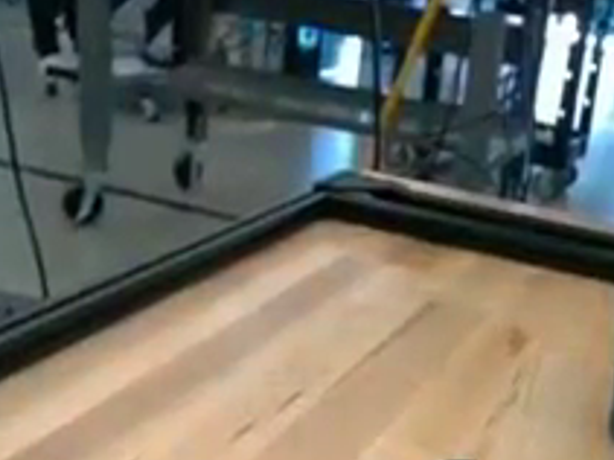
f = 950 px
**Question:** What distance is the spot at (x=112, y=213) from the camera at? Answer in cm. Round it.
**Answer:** Somewhere near 318 centimeters.

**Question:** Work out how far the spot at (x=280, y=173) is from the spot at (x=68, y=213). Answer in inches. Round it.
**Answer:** ~35 inches

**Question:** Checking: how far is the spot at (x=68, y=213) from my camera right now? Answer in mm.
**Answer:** Somewhere near 3149 millimeters.

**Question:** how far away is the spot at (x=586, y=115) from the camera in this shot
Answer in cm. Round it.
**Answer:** I'd say 366 centimeters.

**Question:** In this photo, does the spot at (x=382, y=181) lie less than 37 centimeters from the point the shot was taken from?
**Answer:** no

